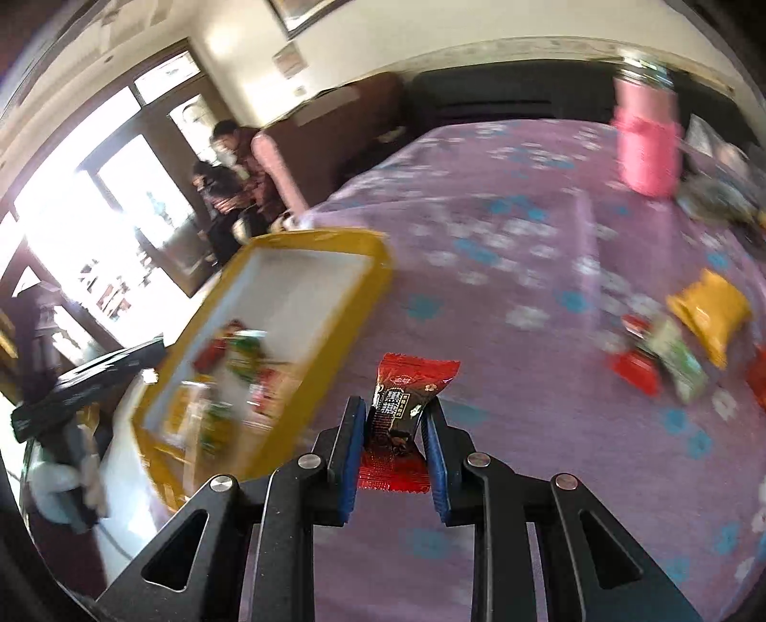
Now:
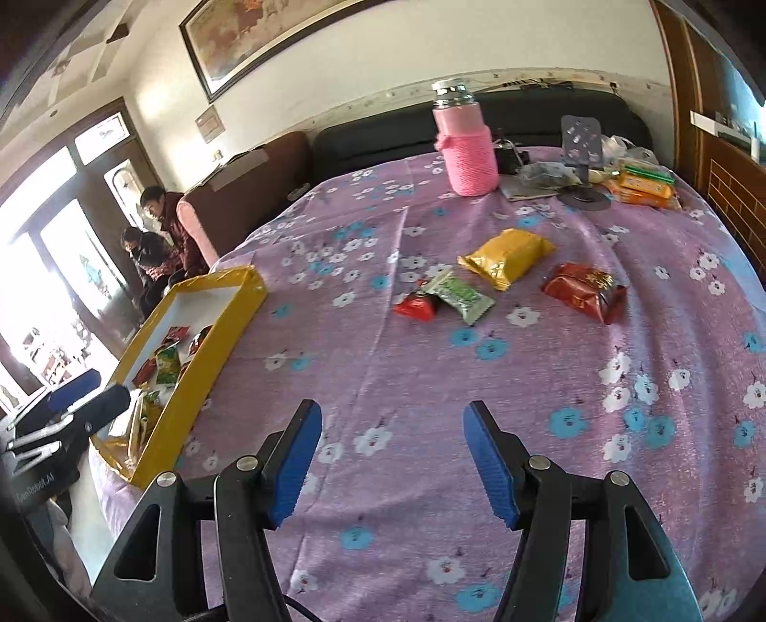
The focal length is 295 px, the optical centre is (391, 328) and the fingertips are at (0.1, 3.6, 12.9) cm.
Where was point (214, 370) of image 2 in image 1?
[322, 389]
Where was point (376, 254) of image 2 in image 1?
[557, 252]
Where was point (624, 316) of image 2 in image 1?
out of view
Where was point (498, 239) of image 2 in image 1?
[705, 284]
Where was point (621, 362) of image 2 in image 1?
out of view
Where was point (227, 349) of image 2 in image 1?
[341, 356]
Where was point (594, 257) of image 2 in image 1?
out of view
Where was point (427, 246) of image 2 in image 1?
[622, 260]
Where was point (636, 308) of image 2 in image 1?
out of view
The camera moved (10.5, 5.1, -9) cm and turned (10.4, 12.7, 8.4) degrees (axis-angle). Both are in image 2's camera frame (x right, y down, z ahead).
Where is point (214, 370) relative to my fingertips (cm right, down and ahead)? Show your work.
Same point in image 1: (322, 389)
Lens distortion: noticeable, but triangulation still works here
With the camera's turn undone = (322, 389) rotated by (-10.4, -12.7, -8.4) degrees = (257, 472)
Shift in y = 472 - 370 = 102 px
Pixels from centre = 472 - 328 = 144 px
Depth = (focal length × move down - pixels from centre × move ahead) / shift = (295 × 5.1 - 144 × (-9)) / 102 = (1504.5 - (-1296)) / 102 = 2800.5 / 102 = 27.5 cm
Right of the camera ≈ -19.0 cm
Down from the camera ≈ 4.4 cm
Offset = (right, down, depth) - fingertips = (-19.0, 4.4, 27.5) - (0.1, 3.6, 12.9) = (-19.1, 0.8, 14.6) cm
Between the fingers? no
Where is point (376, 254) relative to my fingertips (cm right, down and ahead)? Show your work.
Same point in image 1: (557, 252)
Lens distortion: too large to triangulate
Estimated depth ≈ 35.5 cm
Right of the camera ≈ -1.9 cm
Down from the camera ≈ -9.1 cm
Offset = (right, down, depth) - fingertips = (-1.9, -9.1, 35.5) - (0.1, 3.6, 12.9) = (-2.0, -12.7, 22.6) cm
Between the fingers? no
